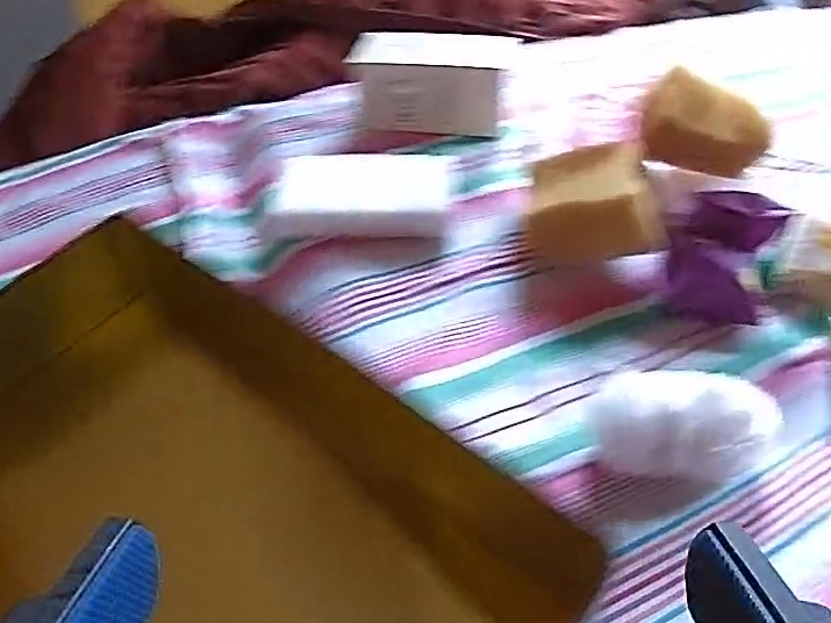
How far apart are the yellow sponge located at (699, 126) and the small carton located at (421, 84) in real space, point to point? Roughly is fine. They're about 19 centimeters apart.
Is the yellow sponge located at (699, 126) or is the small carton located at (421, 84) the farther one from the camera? The small carton is further.
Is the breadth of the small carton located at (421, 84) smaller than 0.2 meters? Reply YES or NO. YES
